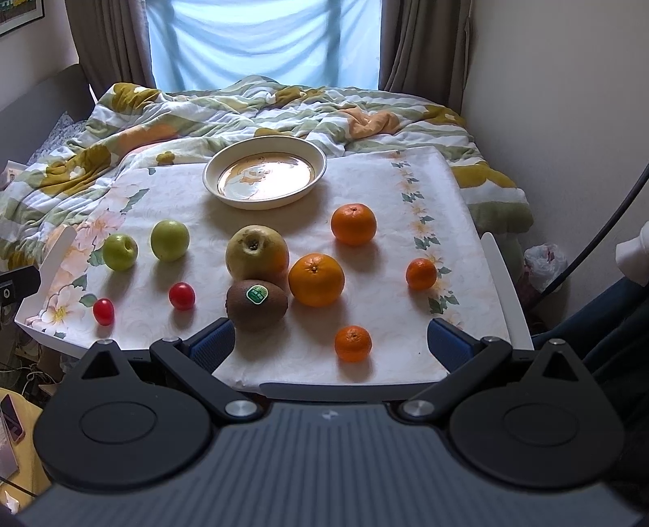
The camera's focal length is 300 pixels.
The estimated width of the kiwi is 61 mm.
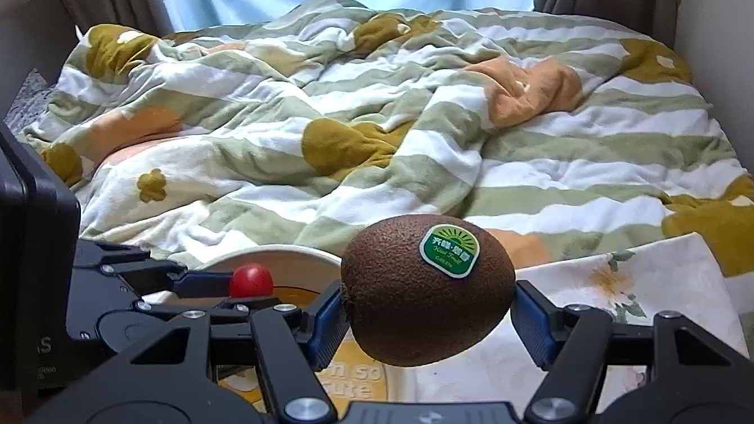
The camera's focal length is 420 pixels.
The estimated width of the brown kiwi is 50 mm.
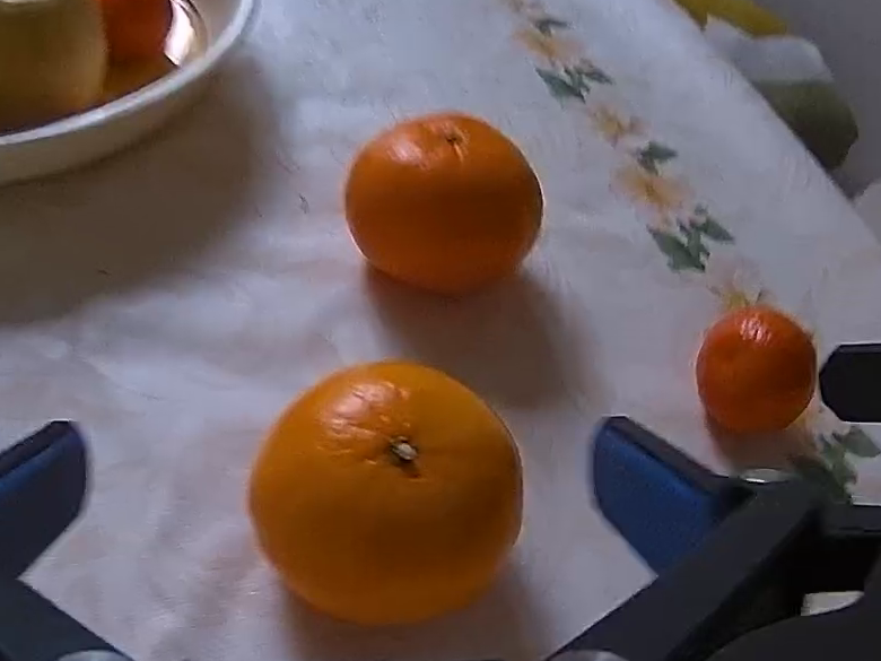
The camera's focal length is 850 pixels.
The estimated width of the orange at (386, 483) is 55 mm.
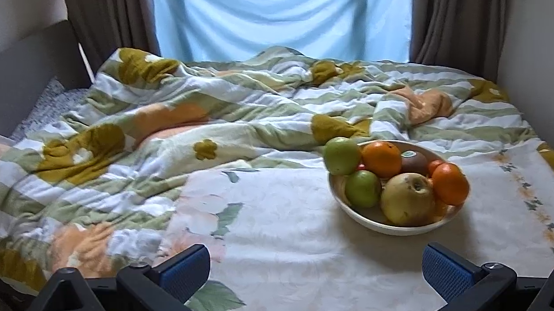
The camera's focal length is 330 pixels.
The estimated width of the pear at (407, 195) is 67 mm.
